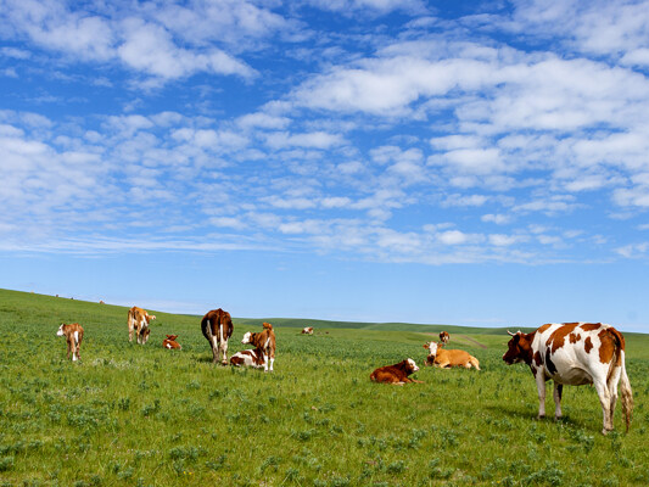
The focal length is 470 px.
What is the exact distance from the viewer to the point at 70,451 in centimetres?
978

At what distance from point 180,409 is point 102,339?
2311 cm

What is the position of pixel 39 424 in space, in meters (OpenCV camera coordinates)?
(-6.76, 4.30, 11.14)

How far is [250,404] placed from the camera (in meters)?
13.5

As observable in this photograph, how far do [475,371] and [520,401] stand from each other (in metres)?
8.29

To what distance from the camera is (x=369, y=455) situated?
33.2 feet

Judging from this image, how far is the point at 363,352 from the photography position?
36.0m

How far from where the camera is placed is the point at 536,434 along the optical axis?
1162 cm

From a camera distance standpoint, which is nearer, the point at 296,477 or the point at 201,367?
the point at 296,477

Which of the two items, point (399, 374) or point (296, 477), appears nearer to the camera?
point (296, 477)

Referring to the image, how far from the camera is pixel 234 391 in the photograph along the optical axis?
1474 centimetres

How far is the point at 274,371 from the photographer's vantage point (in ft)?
65.8

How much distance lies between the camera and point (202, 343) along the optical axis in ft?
111

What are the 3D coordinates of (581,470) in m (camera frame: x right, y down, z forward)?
(5.24, 4.64, 9.52)

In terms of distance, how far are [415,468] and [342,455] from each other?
155 cm

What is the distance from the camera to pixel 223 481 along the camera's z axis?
8573 mm

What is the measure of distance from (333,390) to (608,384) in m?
8.43

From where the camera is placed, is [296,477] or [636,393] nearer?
[296,477]

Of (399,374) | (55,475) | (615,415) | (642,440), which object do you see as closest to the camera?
(55,475)

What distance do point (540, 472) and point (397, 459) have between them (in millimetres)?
2781

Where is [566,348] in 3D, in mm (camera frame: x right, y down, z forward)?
(6555, 2862, 12643)

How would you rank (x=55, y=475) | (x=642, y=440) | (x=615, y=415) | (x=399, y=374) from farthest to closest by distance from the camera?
1. (x=399, y=374)
2. (x=615, y=415)
3. (x=642, y=440)
4. (x=55, y=475)

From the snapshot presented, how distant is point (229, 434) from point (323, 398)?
452 centimetres
